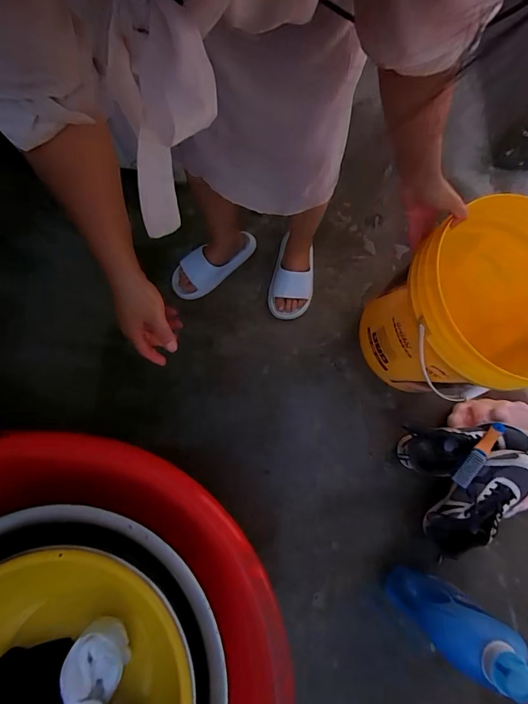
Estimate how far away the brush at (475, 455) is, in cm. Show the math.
Opposite edges: (502, 423), (457, 485)
Actual size across the line of sight ~ 16.3 cm
Apparent size = sqrt((502 - 457)**2 + (485 - 423)**2) = 77 px
Focal length ~ 380 px
Depth = focal length * actual size / apparent size = 380 * 16.3 / 77 = 80.4 cm
